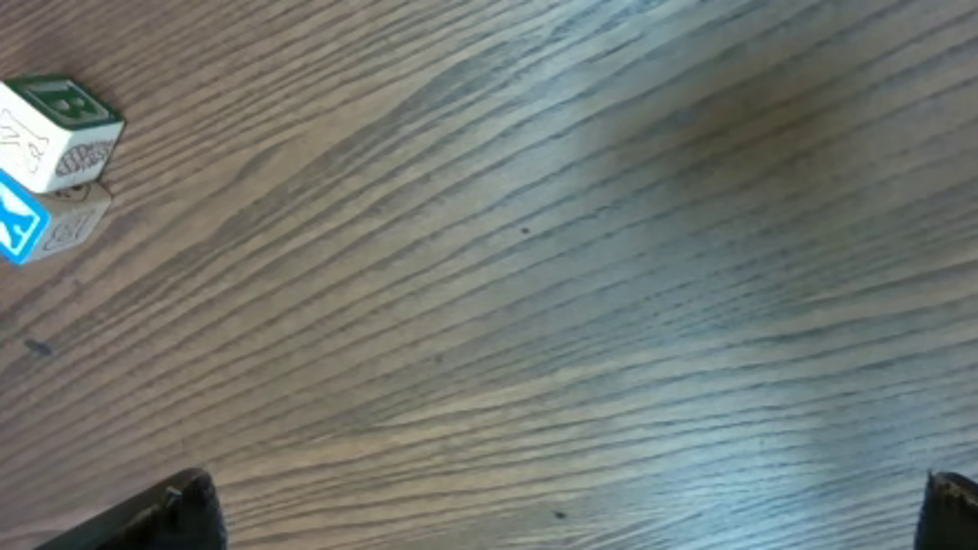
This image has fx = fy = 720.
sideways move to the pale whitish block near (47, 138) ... left by 18.6 cm
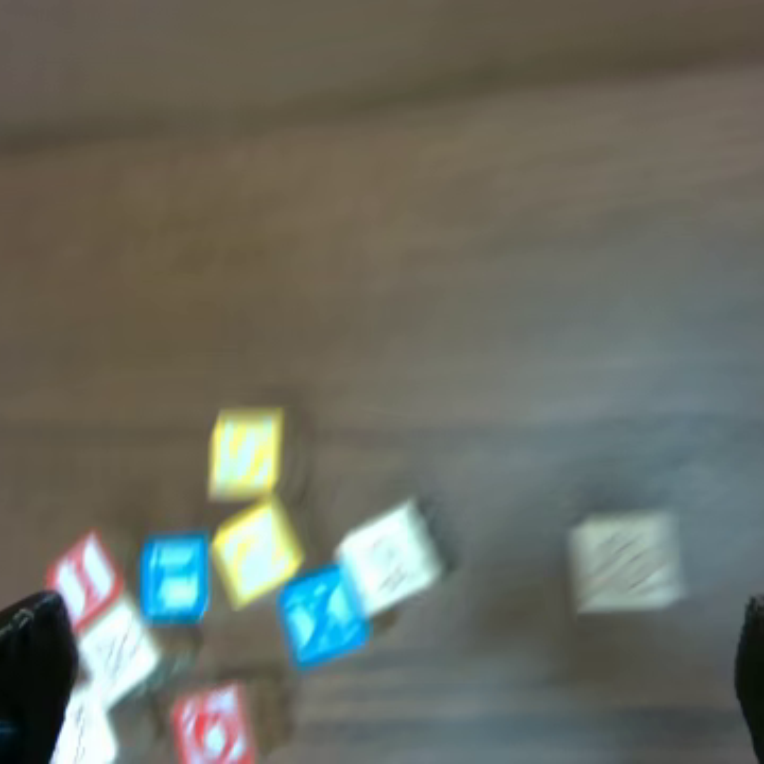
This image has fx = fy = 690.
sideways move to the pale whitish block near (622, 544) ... right by 7.9 cm
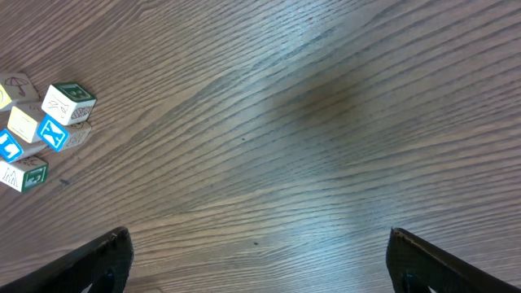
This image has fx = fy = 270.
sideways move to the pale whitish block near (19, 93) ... left by 25.0 cm
